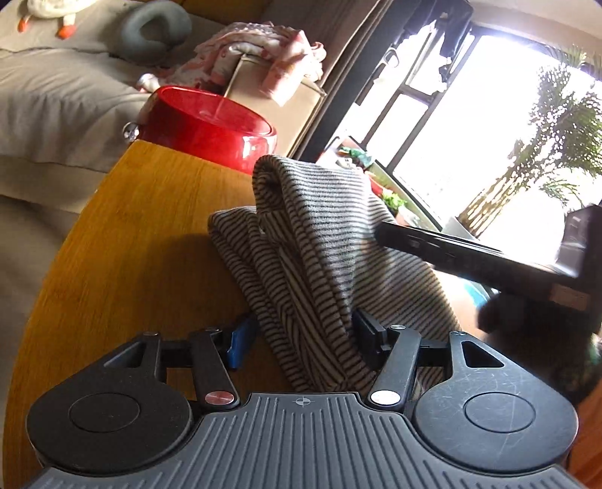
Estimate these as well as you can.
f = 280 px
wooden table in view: Y
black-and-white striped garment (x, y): (x=301, y=241)
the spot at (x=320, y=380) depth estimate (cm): 13.2
